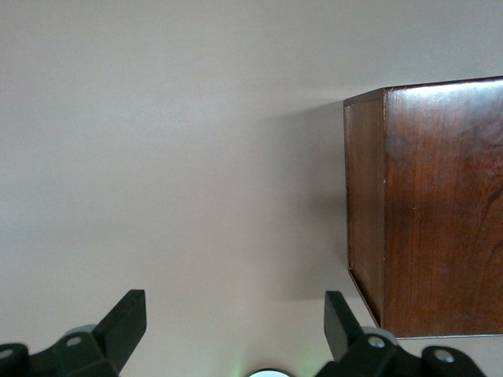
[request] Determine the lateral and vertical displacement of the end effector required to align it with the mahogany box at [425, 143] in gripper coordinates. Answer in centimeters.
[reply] Go 21.9 cm to the right and 10.3 cm up.
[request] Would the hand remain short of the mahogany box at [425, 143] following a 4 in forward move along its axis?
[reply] yes
